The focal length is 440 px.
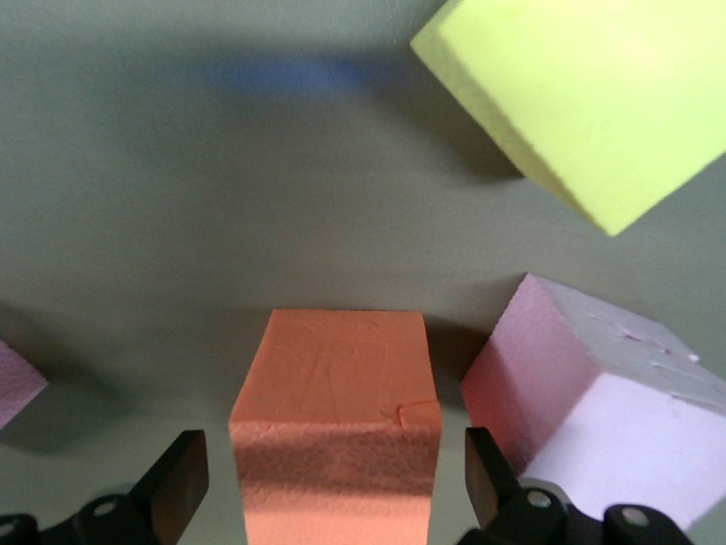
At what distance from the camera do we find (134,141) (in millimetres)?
144

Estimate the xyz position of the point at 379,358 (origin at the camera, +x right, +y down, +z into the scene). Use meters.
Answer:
(0.005, 0.028, 0.148)

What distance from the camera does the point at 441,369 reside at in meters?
0.19

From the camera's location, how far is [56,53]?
13.3cm

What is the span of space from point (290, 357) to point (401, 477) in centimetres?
5.1

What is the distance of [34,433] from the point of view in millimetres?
205

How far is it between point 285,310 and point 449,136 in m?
0.09

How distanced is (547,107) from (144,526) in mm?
118

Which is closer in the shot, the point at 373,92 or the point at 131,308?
the point at 373,92

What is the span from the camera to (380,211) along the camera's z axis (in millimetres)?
155

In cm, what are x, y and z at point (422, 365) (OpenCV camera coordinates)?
(1.9, 3.0, 14.6)

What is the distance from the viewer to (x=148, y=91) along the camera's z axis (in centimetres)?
13.8

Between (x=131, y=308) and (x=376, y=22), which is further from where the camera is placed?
(x=131, y=308)

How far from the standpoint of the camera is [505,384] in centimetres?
14.8

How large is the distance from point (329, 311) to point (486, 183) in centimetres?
7.5

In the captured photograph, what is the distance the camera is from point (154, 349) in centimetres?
18.2

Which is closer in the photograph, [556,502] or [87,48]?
[556,502]
